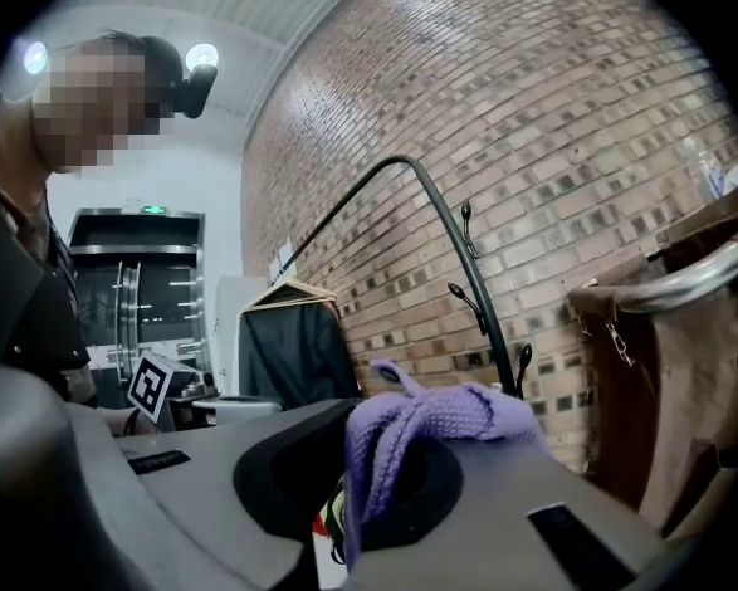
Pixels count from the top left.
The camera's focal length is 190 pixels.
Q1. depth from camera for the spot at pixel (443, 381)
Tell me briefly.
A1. Estimated at 0.60 m.

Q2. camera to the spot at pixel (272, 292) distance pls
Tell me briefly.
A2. I'd estimate 0.83 m.

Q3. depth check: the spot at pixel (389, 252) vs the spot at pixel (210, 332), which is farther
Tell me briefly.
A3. I think the spot at pixel (210, 332).

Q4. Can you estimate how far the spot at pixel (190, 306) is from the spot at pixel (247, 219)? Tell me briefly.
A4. Just about 1.33 m.

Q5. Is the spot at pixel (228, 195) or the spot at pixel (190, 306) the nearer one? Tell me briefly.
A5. The spot at pixel (190, 306), I think.

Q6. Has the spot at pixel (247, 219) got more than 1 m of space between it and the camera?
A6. Yes.

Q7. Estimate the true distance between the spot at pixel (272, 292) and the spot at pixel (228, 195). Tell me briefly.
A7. ~2.89 m

